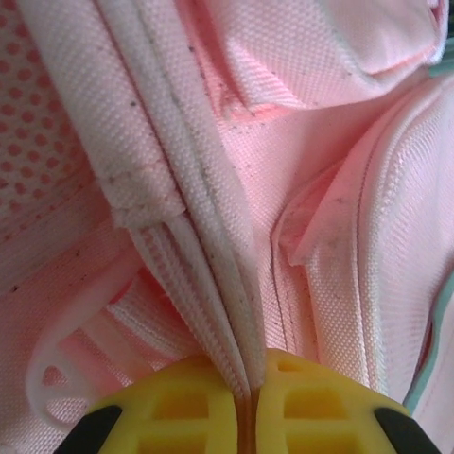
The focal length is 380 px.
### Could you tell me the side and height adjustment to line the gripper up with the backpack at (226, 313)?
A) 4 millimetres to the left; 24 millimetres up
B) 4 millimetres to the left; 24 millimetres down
A)

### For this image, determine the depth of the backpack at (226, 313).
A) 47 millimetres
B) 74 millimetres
B)

